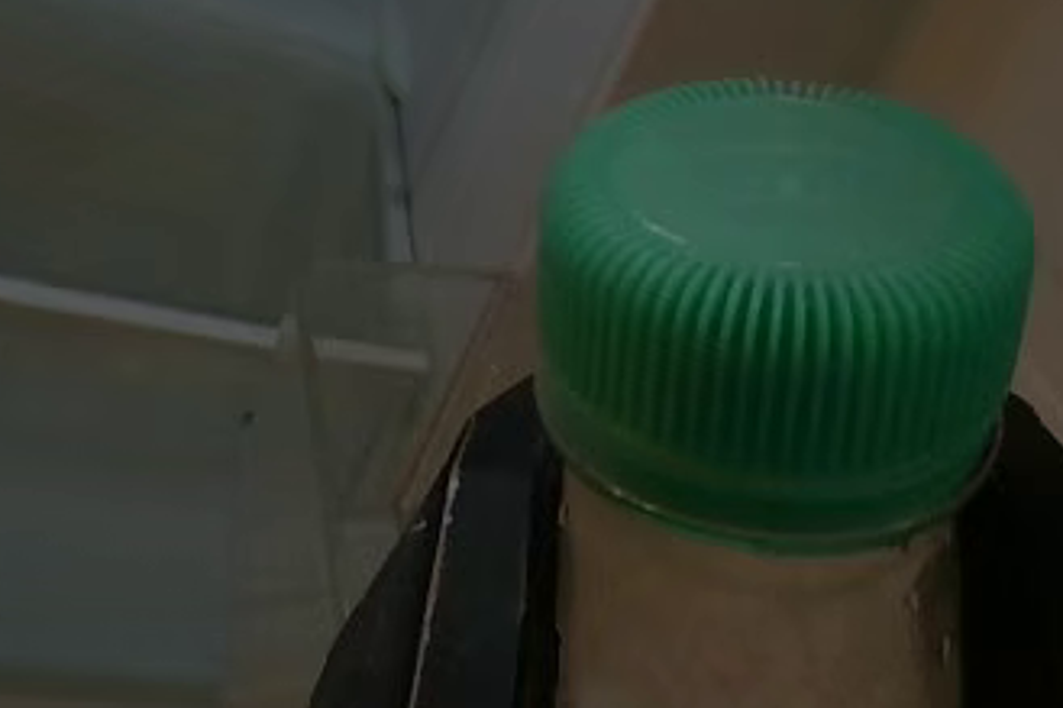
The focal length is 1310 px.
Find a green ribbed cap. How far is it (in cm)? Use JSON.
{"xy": [783, 289], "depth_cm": 6.3}
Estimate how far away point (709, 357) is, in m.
0.064
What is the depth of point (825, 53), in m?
0.315
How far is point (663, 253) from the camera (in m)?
0.065
